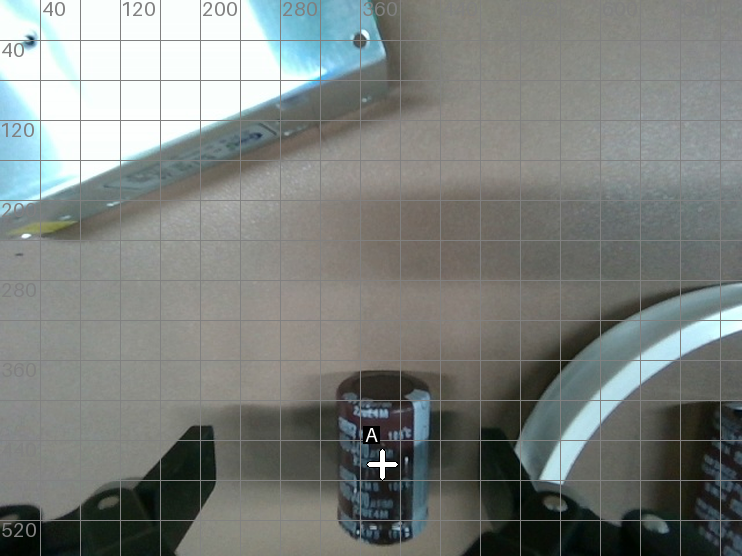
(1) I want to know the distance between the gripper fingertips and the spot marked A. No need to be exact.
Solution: Approximately 4 centimetres.
